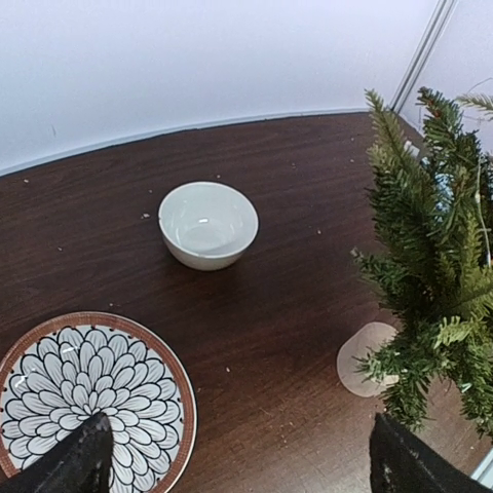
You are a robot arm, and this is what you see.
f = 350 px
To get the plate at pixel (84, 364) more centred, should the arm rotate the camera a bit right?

No.

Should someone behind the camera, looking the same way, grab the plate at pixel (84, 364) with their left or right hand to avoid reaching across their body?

Left.

